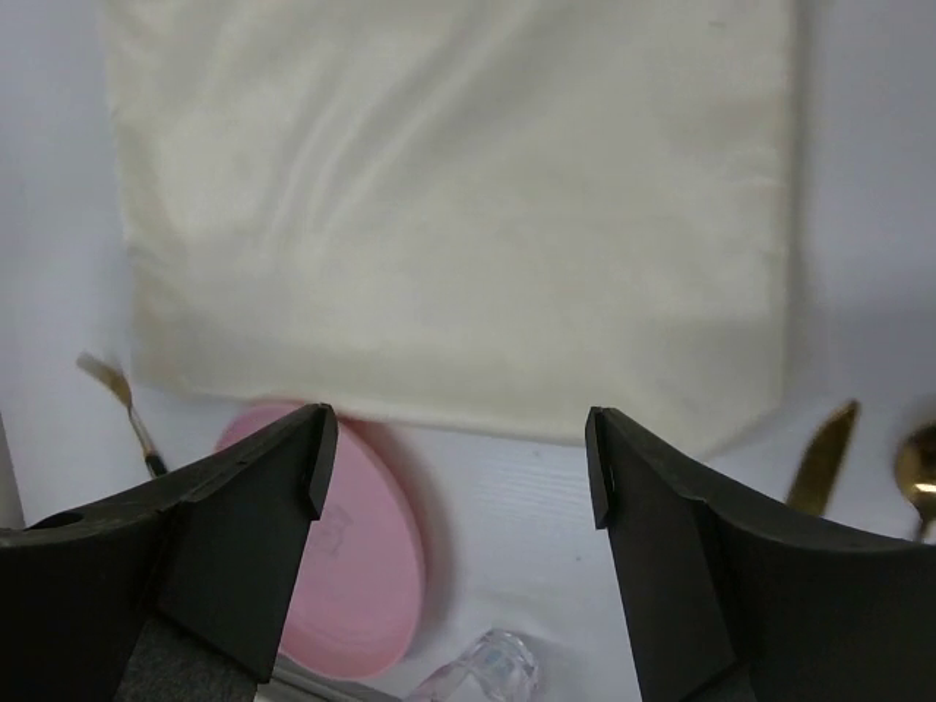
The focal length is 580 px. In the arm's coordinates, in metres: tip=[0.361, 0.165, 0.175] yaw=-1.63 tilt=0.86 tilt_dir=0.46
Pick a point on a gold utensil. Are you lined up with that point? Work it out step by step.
Gold utensil: pixel (824, 457)
Going straight down, the gripper lands at: (629, 345)
Error right in the picture ~ 0.087 m
Error up in the picture ~ -0.043 m
Picture right, in the arm's axes = (cos(yaw), sin(yaw)) = (cos(-1.63), sin(-1.63)) = (-0.059, -0.998)
Picture up, in the arm's axes = (-sin(yaw), cos(yaw)) = (0.998, -0.059)
Move = error right * picture right + error up * picture up = 0.087 * (-0.059, -0.998) + (-0.043) * (0.998, -0.059) = (-0.048, -0.084) m
Goal = tip + move = (0.361, 0.165) + (-0.048, -0.084) = (0.313, 0.081) m
Distance to move = sqrt((-0.048)**2 + (-0.084)**2) = 0.097 m
Lined up (within 0.02 m)? 0.097 >= 0.02, so no
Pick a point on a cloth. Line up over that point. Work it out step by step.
Cloth: pixel (483, 215)
Going straight down, the gripper lands at: (629, 345)
Error right in the picture ~ -0.079 m
Error up in the picture ~ 0.065 m
Picture right, in the arm's axes = (cos(yaw), sin(yaw)) = (cos(-1.63), sin(-1.63)) = (-0.059, -0.998)
Picture up, in the arm's axes = (-sin(yaw), cos(yaw)) = (0.998, -0.059)
Move = error right * picture right + error up * picture up = -0.079 * (-0.059, -0.998) + 0.065 * (0.998, -0.059) = (0.070, 0.075) m
Goal = tip + move = (0.361, 0.165) + (0.070, 0.075) = (0.431, 0.240) m
Distance to move = sqrt(0.070**2 + 0.075**2) = 0.103 m
Already lined up (within 0.02 m)? 0.103 >= 0.02, so no
